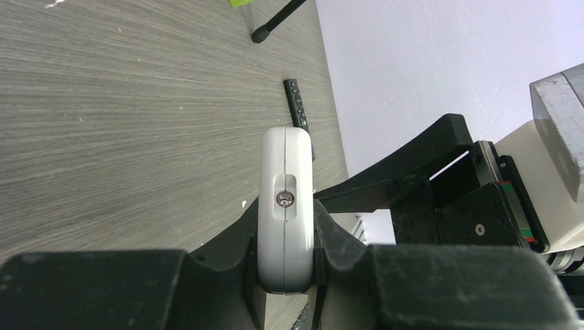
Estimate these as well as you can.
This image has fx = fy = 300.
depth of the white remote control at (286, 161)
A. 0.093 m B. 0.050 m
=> A
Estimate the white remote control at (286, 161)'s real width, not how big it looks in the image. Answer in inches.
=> 0.6 in
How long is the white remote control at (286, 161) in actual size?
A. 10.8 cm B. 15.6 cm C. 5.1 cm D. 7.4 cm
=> C
